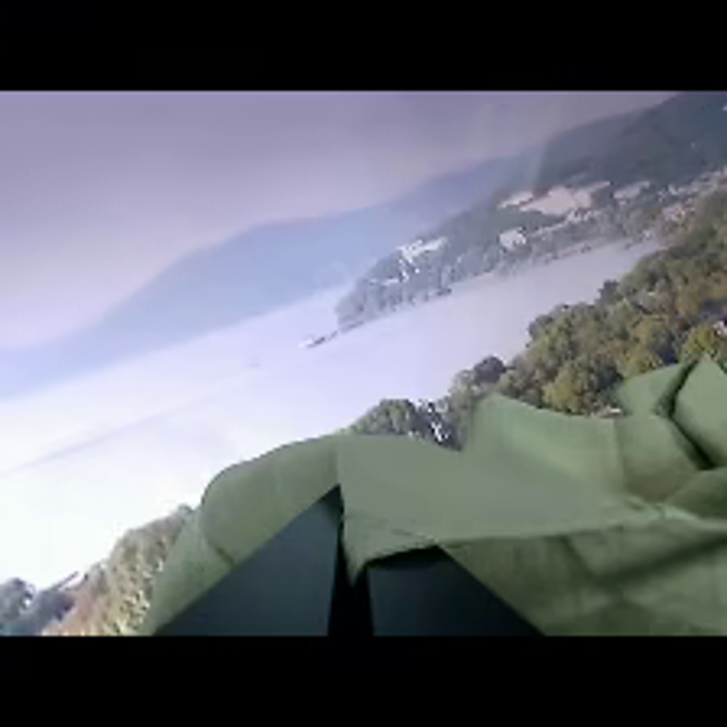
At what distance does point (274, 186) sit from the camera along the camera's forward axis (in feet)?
1.08

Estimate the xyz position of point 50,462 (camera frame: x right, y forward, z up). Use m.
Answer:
(-0.097, 0.262, -0.029)

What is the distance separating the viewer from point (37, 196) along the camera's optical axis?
0.992 ft

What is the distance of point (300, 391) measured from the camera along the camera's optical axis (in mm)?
294

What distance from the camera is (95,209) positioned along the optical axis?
306mm

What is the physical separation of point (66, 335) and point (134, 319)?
0.082 ft

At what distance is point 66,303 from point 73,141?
0.244 feet

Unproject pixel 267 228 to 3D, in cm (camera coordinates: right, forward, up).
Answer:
(-2.9, 32.0, 6.1)

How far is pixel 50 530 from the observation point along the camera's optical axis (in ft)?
0.83

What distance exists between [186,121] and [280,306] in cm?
9.4

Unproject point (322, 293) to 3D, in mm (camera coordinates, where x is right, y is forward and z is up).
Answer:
(-6, 314, 33)

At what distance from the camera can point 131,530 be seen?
0.26 meters

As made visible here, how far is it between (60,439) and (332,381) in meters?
0.10

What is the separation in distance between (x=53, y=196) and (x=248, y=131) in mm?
87

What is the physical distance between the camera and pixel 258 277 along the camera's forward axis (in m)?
0.31

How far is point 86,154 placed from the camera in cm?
31.5

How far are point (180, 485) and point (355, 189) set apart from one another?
0.15m

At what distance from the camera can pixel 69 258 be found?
0.29m
